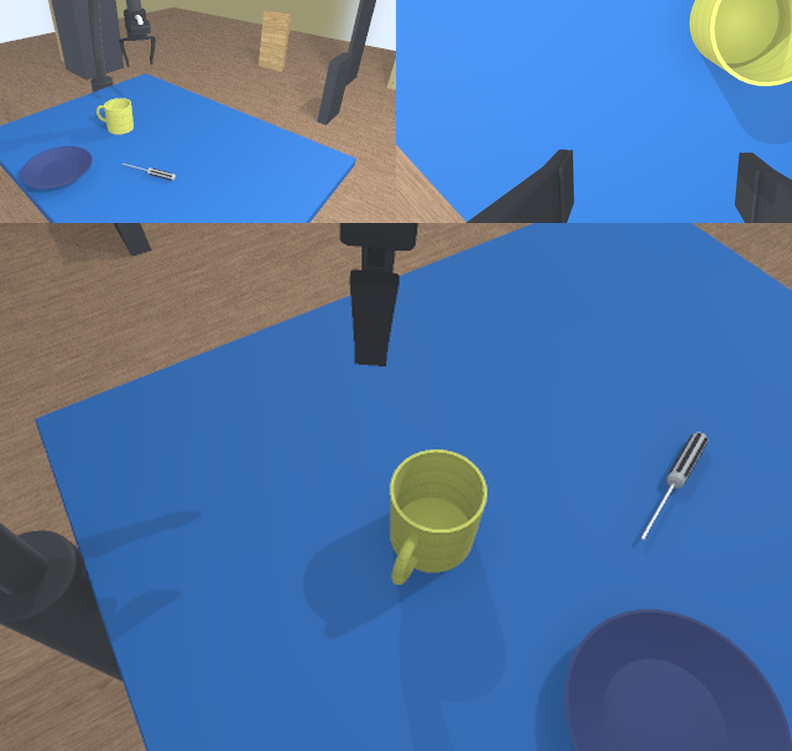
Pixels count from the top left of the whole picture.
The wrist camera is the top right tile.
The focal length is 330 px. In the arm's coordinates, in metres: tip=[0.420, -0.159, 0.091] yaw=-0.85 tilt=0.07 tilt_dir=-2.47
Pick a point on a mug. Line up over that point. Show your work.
Mug: at (766, 23)
Where the gripper would land: (643, 81)
Offset right in the image: about 0.112 m
Offset up in the image: about 0.056 m
Image right, in the arm's axes = (cos(yaw), sin(yaw)) = (cos(-0.85), sin(-0.85)) = (0.660, -0.751)
Image up, in the arm's axes = (-sin(yaw), cos(yaw)) = (0.751, 0.660)
Move = offset right * image right + offset up * image up = 0.112 * (0.660, -0.751) + 0.056 * (0.751, 0.660) = (0.116, -0.047) m
Target = tip + move = (0.420, -0.159) + (0.116, -0.047) = (0.536, -0.206) m
Length of the move = sqrt(0.116^2 + (-0.047)^2) = 0.125 m
Lined up before moving (within 0.02 m)? 0.125 >= 0.02, so no
